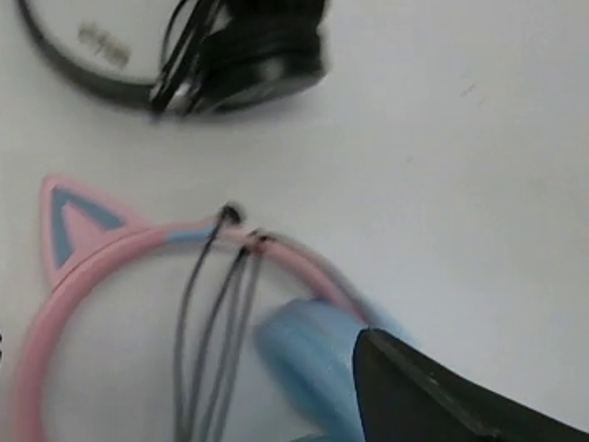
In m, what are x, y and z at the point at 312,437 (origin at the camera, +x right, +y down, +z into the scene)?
(0.009, 0.116, 0.349)

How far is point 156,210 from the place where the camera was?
0.35 m

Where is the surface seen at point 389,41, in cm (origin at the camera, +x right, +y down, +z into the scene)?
(6.0, -11.7, 45.1)

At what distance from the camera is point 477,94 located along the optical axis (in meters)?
0.48

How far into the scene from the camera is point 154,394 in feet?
1.08

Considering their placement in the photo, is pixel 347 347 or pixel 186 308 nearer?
pixel 347 347

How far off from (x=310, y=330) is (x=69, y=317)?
0.375 ft

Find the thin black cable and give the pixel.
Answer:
(208, 392)

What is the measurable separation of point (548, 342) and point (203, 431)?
0.864 ft

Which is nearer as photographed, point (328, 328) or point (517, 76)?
point (328, 328)

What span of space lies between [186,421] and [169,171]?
5.24 inches

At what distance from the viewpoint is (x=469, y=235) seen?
0.46 m

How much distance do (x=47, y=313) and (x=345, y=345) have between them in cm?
13.8

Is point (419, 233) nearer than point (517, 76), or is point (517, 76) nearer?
point (419, 233)

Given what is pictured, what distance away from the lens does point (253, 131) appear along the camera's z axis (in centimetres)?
38.6

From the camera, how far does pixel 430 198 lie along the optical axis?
446mm

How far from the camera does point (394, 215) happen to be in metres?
0.43

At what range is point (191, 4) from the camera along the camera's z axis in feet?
1.24
